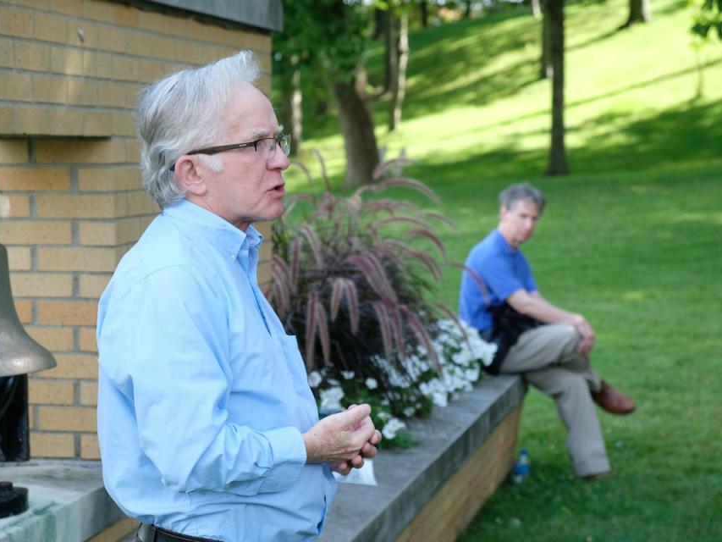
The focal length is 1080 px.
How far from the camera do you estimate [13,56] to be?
305 cm

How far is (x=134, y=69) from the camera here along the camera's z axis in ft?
12.2

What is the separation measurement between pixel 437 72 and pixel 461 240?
24523 mm

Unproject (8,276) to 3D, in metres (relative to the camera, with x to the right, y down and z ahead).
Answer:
(-0.96, 0.02, 2.95)

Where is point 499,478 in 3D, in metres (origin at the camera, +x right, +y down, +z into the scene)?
(0.81, 1.21, 6.31)

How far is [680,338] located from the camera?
999 centimetres

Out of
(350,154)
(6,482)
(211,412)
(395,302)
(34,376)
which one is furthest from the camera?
(350,154)

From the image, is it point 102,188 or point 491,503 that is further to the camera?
point 491,503

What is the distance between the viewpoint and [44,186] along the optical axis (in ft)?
11.8

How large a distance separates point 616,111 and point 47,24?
2786cm

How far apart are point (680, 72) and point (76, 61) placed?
30.3 metres

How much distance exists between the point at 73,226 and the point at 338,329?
6.58ft

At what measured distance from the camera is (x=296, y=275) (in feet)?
17.5

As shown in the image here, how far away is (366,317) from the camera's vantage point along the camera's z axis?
5.45 m

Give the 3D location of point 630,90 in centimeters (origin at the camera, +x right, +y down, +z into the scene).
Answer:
(769, -516, 3086)

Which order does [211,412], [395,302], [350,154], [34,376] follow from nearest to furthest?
[211,412] < [34,376] < [395,302] < [350,154]

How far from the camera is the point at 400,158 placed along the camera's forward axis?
600 cm

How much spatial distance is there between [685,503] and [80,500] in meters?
3.65

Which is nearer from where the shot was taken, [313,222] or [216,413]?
[216,413]

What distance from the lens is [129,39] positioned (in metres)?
3.68

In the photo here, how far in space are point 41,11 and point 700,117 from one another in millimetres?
26197

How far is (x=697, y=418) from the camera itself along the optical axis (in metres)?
7.40
